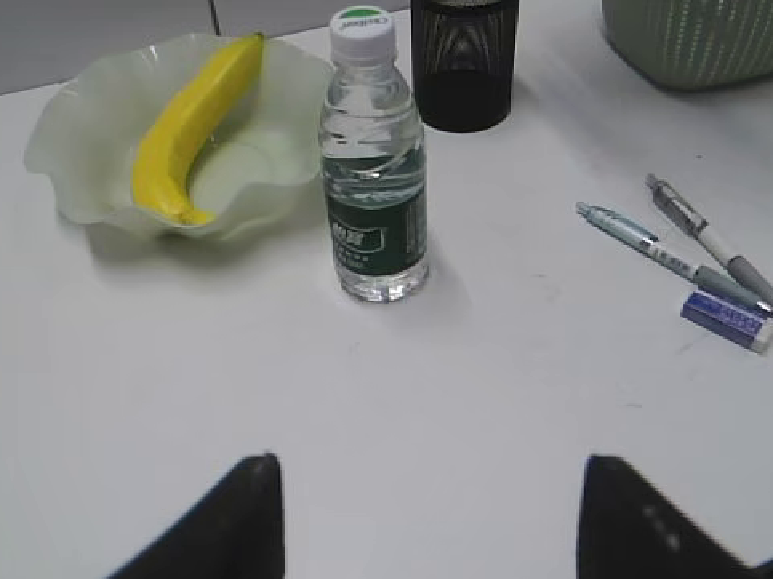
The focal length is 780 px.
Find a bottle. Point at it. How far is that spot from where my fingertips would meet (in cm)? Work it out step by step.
Where the fingertips would meet: pixel (429, 533), depth ≈ 12.0 cm
Bottle: pixel (370, 128), depth ≈ 39.7 cm
Ahead = object depth - fingertip depth = 39.7 - 12.0 = 27.7 cm
Right of the fingertips ≈ -2.3 cm
Down from the fingertips ≈ -12.2 cm
Distance = sqrt(ahead^2 + right^2 + down^2) = sqrt(27.7^2 + (-2.3)^2 + (-12.2)^2) = 30.4 cm
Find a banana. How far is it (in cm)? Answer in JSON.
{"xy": [172, 144], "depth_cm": 54.2}
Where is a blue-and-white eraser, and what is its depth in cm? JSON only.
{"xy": [725, 320], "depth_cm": 45.3}
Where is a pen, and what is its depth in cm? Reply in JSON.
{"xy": [669, 200], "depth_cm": 52.8}
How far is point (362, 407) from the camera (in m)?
0.43
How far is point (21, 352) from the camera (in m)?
0.47
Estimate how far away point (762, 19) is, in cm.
56.9
